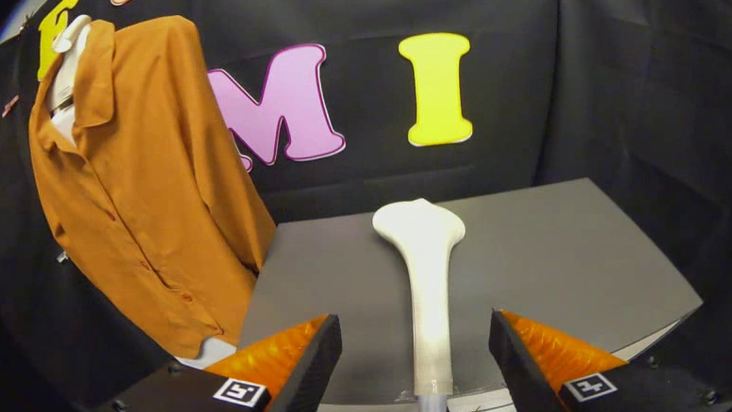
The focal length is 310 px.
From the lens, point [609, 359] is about 2.9 in away.
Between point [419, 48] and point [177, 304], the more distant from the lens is point [419, 48].
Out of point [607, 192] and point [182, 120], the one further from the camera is point [607, 192].
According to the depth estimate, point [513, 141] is 29.4 in from the camera.
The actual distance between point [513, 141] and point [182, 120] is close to 30.1 in.
